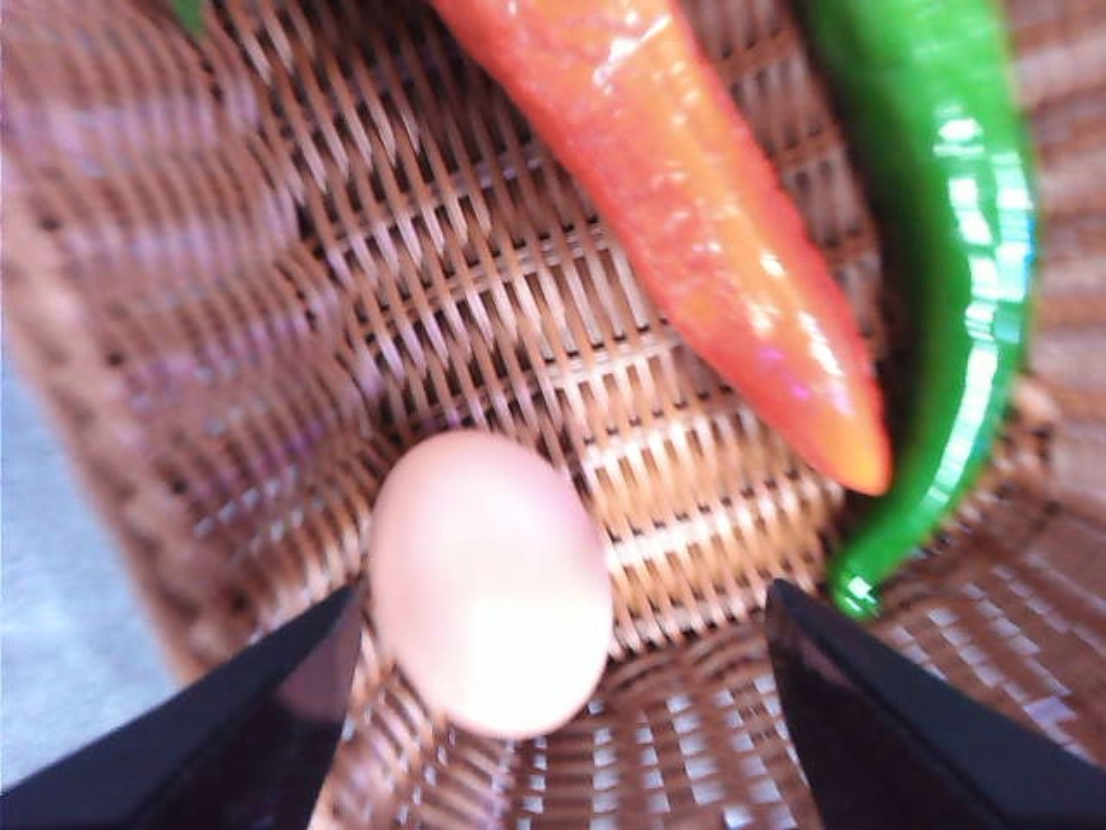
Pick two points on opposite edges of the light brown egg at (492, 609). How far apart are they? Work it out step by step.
Actual size ≈ 5.6 cm
Endpoints: (472, 433), (508, 736)
Apparent size = √((508 − 472)² + (736 − 433)²) = 305 px
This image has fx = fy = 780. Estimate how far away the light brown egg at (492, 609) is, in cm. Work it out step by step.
Depth = focal length × actual size ÷ apparent size = 780 × 5.6 ÷ 305 = 14.3 cm
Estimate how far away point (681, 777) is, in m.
0.160
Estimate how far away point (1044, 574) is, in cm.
16.6
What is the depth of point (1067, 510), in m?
0.173
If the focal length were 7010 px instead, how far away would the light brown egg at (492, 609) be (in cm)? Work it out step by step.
Depth = focal length × actual size ÷ apparent size = 7010 × 5.6 ÷ 305 = 128.7 cm
